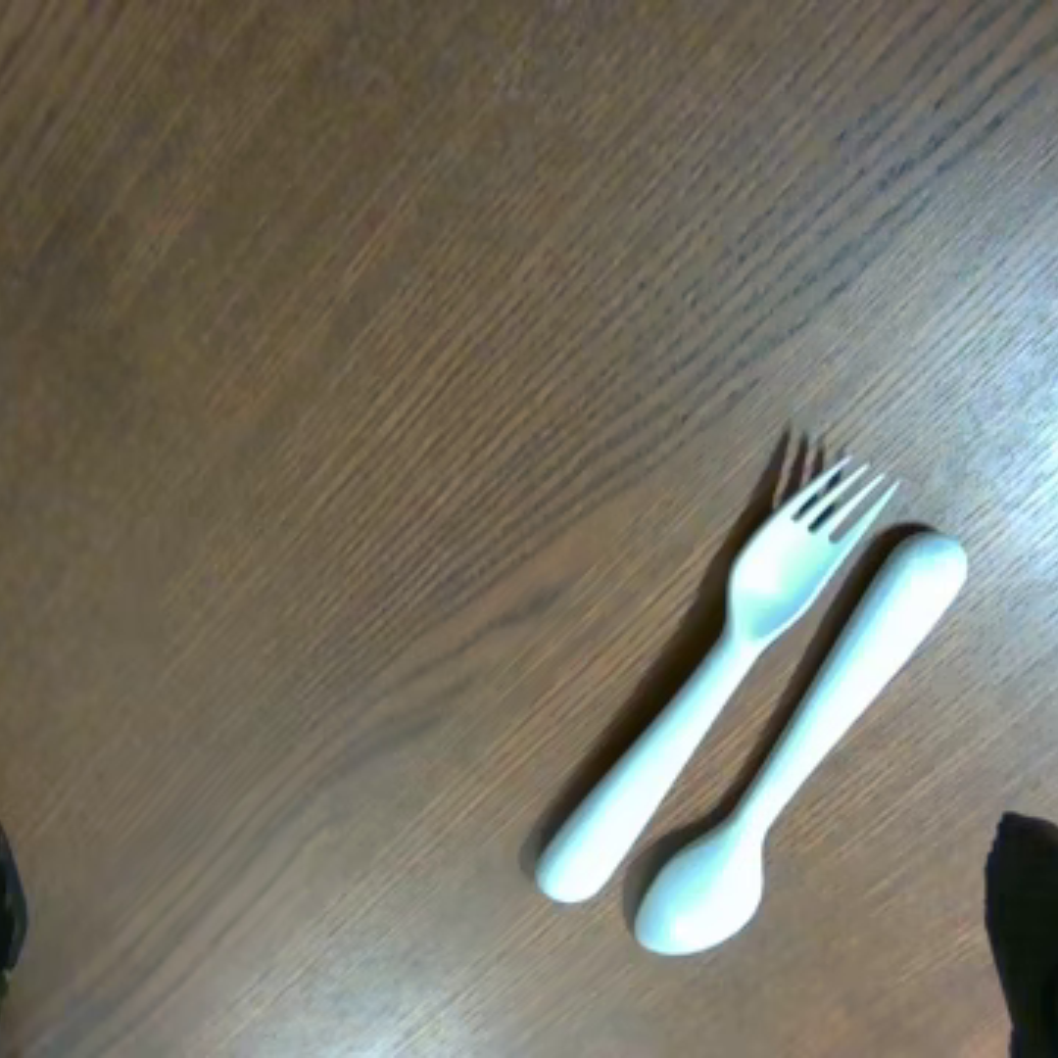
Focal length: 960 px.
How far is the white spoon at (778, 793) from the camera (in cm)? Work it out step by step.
Actual size ~ 15.6 cm
Endpoints: (661, 955), (960, 543)
Size in the image = sqrt((960 - 661)**2 + (955 - 543)**2) = 509 px
Depth = focal length * actual size / size in the image = 960 * 15.6 / 509 = 29.4 cm
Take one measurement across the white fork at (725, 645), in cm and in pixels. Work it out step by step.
Actual size ~ 15.5 cm
Endpoints: (544, 889), (859, 467)
Size in the image = sqrt((859 - 544)**2 + (889 - 467)**2) = 527 px
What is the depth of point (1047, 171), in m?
0.226
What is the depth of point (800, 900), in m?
0.301
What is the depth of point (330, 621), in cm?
26.8
